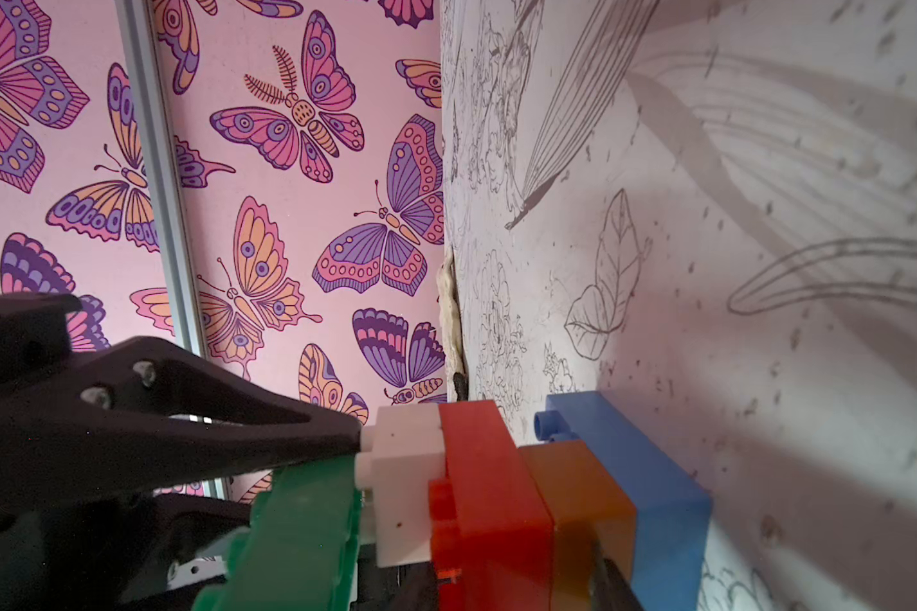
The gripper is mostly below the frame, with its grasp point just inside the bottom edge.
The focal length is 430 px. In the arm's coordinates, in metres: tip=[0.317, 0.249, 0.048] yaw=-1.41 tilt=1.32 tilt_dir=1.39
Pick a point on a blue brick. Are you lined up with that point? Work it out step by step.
Blue brick: pixel (672, 502)
Where the gripper would land if lowered vertically: (516, 588)
Gap right in the picture ≈ 0.004 m
Gap up in the picture ≈ 0.016 m
Picture right, in the arm's axes = (cos(yaw), sin(yaw)) = (cos(-1.41), sin(-1.41)) = (0.160, -0.987)
Picture up, in the arm's axes = (-sin(yaw), cos(yaw)) = (0.987, 0.160)
Move = gap right * picture right + gap up * picture up = 0.004 * (0.160, -0.987) + 0.016 * (0.987, 0.160) = (0.016, -0.001) m
Target = tip + move = (0.317, 0.249) + (0.016, -0.001) = (0.333, 0.248) m
Distance to move = sqrt(0.016^2 + (-0.001)^2) = 0.016 m
Lined up (within 0.02 m)? 0.016 < 0.02, so yes
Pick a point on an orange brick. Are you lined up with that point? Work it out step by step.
Orange brick: pixel (590, 507)
Where the gripper would land if lowered vertically: (516, 588)
Gap right in the picture ≈ 0.000 m
Gap up in the picture ≈ 0.015 m
Picture right, in the arm's axes = (cos(yaw), sin(yaw)) = (cos(-1.41), sin(-1.41)) = (0.160, -0.987)
Picture up, in the arm's axes = (-sin(yaw), cos(yaw)) = (0.987, 0.160)
Move = gap right * picture right + gap up * picture up = 0.000 * (0.160, -0.987) + 0.015 * (0.987, 0.160) = (0.015, 0.002) m
Target = tip + move = (0.317, 0.249) + (0.015, 0.002) = (0.332, 0.251) m
Distance to move = sqrt(0.015^2 + 0.002^2) = 0.015 m
Lined up (within 0.02 m)? 0.015 < 0.02, so yes
